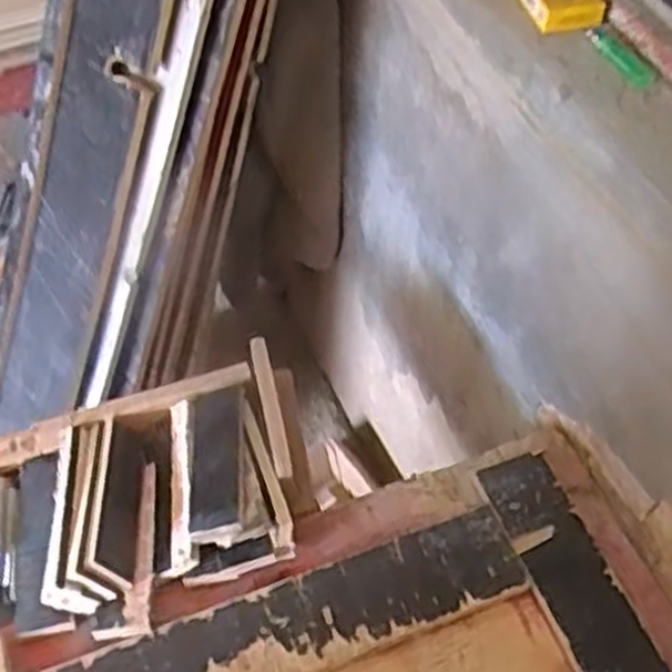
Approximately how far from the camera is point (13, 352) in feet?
4.00

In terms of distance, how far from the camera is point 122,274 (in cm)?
106.8

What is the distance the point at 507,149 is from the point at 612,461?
317 millimetres

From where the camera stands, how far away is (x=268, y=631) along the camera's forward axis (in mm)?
782

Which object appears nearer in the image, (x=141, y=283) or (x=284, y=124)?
(x=141, y=283)

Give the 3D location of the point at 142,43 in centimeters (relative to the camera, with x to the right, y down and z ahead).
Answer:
(-20.3, -30.7, 92.9)

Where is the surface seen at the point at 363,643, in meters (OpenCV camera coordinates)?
(0.024, 0.268, 0.779)

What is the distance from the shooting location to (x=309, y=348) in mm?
1637

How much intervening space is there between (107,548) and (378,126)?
24.56 inches

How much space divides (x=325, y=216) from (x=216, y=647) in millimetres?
779

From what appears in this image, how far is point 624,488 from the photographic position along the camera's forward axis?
838 mm

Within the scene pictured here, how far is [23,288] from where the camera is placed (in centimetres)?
117.5

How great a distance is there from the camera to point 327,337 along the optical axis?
62.76 inches

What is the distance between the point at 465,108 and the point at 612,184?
261 millimetres

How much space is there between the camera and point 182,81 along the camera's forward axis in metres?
0.95

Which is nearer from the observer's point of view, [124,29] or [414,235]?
[124,29]

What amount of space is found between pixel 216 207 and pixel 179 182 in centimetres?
12.6

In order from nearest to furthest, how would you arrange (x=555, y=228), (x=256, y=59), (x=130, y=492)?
(x=555, y=228)
(x=130, y=492)
(x=256, y=59)

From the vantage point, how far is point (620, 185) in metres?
0.71

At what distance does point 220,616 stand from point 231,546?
0.198 ft

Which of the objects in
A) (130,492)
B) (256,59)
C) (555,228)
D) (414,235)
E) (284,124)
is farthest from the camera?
(284,124)

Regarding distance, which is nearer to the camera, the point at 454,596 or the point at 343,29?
the point at 454,596

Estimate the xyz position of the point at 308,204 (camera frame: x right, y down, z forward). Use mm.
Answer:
(-43, -210, 1409)
